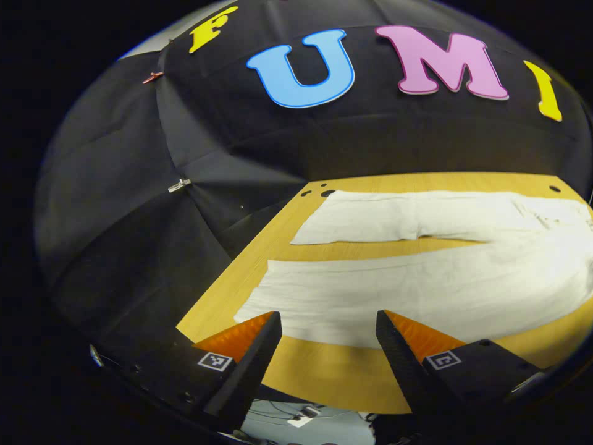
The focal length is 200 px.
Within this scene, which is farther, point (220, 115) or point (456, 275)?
point (220, 115)

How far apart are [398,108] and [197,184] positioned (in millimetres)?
791

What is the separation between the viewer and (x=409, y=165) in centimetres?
56.1

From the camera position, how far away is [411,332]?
90mm

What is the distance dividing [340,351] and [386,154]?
627 mm

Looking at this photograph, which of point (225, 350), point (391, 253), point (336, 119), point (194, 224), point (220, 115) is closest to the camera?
point (225, 350)

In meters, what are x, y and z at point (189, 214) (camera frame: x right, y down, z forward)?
(-0.447, -0.038, 0.738)

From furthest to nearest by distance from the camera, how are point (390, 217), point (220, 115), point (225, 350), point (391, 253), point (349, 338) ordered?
1. point (220, 115)
2. point (390, 217)
3. point (391, 253)
4. point (349, 338)
5. point (225, 350)

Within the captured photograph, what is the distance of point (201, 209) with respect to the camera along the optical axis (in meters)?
0.782

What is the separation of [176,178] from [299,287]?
2.301 feet

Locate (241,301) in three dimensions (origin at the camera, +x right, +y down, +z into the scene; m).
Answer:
(-0.108, 0.166, 0.335)

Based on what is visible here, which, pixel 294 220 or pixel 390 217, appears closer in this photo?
pixel 390 217

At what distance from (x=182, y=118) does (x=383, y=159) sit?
0.826 meters

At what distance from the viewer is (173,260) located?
0.668 m

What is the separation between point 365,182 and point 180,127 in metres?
0.797

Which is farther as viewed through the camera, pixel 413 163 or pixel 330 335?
pixel 413 163

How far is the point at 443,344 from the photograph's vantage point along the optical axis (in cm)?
6.6

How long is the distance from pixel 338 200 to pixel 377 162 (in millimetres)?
225

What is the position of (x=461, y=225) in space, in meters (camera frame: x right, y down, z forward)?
(0.335, 0.004, 0.301)

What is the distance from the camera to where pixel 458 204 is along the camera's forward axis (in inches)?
13.97

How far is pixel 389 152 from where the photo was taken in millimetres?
555

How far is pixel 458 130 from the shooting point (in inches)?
14.55

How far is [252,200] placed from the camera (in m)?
0.856
